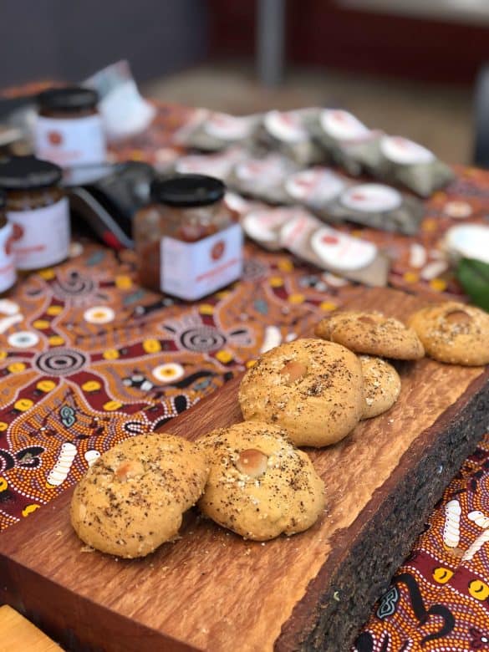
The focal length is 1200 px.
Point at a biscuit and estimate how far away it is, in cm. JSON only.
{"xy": [137, 493], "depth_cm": 64.6}
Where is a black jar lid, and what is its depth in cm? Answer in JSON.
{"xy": [187, 191], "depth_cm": 87.6}
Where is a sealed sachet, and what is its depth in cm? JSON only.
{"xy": [377, 208], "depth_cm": 105.9}
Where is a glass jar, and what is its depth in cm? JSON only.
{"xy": [187, 238], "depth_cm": 88.1}
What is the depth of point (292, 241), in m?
0.997
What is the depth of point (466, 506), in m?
0.740
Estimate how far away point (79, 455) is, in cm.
75.6
